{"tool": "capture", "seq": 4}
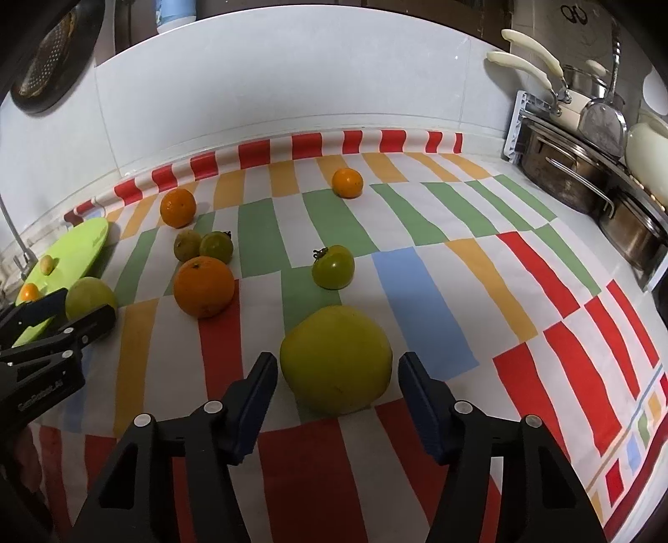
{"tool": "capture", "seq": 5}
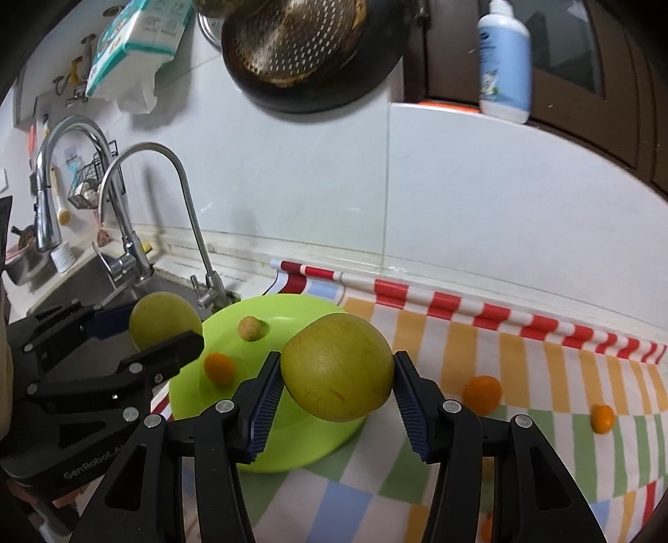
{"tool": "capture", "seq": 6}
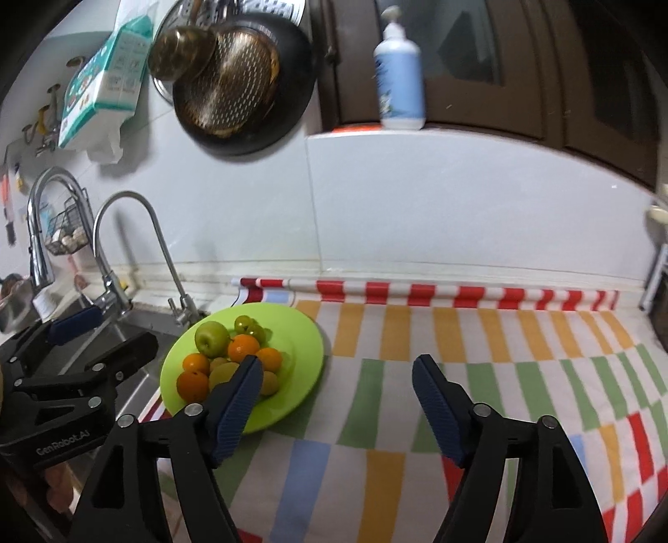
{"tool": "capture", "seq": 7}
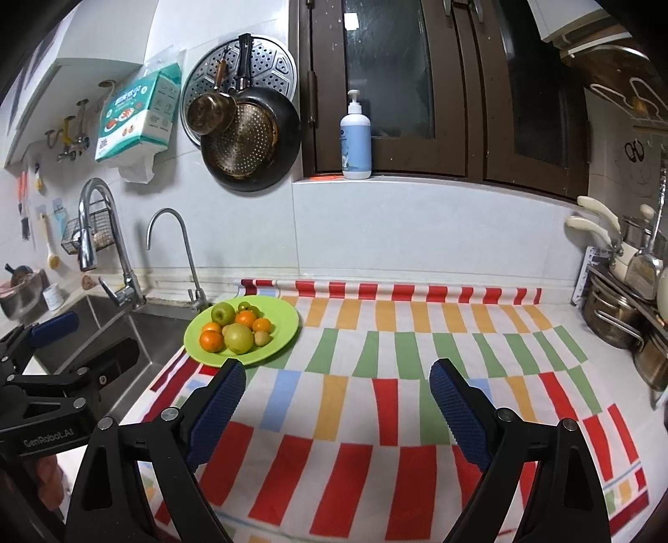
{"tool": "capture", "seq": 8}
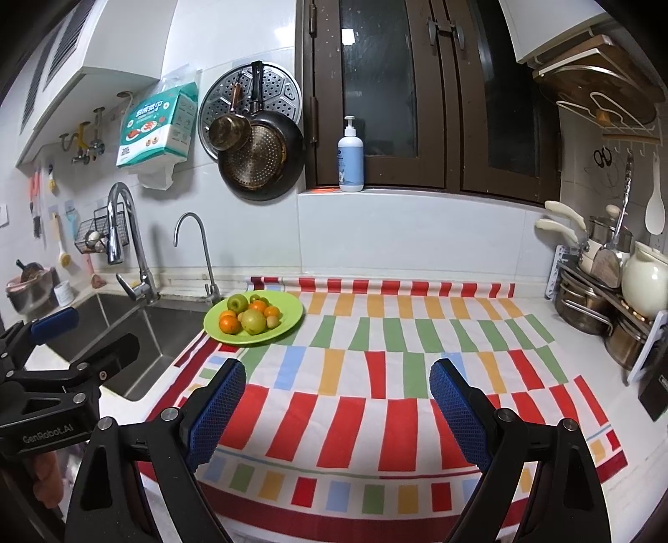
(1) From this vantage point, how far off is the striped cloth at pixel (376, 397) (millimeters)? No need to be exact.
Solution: The striped cloth at pixel (376, 397) sits about 345 mm away.
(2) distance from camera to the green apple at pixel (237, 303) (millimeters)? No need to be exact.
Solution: 531 mm.
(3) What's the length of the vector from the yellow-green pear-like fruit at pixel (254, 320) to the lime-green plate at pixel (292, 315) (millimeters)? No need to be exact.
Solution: The distance is about 93 mm.
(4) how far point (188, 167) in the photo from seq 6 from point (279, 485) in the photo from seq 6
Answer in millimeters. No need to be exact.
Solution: Around 460 mm, point to point.
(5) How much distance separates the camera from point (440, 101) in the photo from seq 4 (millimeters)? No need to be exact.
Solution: Maybe 331 mm.
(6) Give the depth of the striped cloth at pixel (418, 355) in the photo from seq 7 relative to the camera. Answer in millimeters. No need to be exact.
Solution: Approximately 389 mm.
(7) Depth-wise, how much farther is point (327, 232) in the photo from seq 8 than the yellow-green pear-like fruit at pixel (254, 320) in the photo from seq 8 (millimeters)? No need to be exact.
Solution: 153 mm behind.
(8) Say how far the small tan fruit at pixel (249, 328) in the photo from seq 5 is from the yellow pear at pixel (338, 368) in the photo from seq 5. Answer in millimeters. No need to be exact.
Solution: 209 mm or so.
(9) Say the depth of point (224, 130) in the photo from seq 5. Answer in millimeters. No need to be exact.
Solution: Somewhere near 294 mm.
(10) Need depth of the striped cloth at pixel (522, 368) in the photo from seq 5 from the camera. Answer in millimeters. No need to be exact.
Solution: 236 mm from the camera.
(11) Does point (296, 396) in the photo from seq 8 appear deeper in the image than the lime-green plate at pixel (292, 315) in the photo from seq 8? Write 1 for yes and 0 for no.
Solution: 0
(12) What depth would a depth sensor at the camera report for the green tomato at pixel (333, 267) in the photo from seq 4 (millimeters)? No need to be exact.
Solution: The camera is 163 mm from the green tomato at pixel (333, 267) in the photo from seq 4.
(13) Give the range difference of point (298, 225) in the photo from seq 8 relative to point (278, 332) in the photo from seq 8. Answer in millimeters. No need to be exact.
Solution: Around 153 mm deeper.
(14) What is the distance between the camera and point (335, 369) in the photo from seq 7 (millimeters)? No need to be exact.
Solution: The camera is 371 mm from point (335, 369) in the photo from seq 7.
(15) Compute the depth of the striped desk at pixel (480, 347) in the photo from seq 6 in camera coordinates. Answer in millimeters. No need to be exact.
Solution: 291 mm or so.
